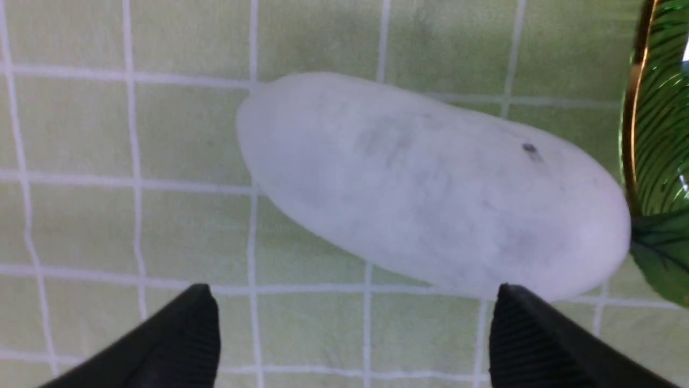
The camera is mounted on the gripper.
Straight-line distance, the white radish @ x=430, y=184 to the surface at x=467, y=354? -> 0.11 m
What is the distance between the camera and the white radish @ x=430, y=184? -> 0.14 m
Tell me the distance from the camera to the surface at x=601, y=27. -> 0.18 m
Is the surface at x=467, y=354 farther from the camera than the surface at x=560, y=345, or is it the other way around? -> the surface at x=467, y=354
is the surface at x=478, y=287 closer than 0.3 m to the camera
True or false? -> true
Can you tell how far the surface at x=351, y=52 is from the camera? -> 0.18 m
